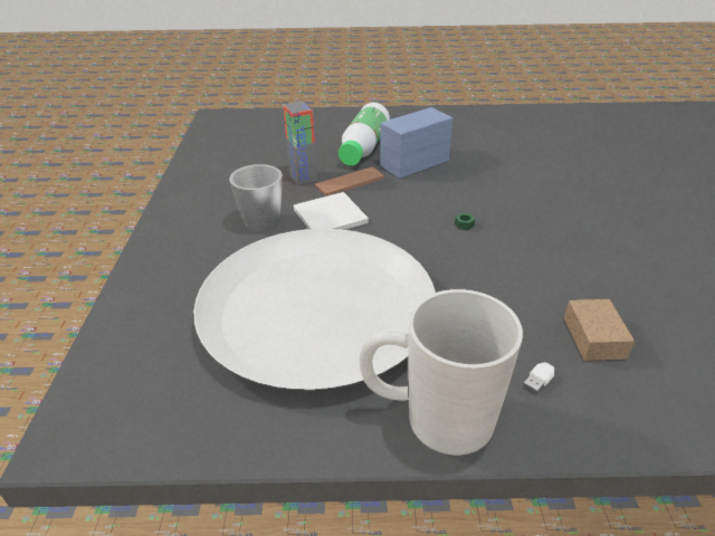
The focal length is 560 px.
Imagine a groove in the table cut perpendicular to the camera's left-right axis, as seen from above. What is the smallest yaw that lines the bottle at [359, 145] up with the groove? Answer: 17 degrees.
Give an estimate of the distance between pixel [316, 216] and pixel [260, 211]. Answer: 6.9 cm.
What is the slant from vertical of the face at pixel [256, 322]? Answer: 90 degrees.
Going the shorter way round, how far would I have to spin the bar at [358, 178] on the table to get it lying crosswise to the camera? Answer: 31 degrees.
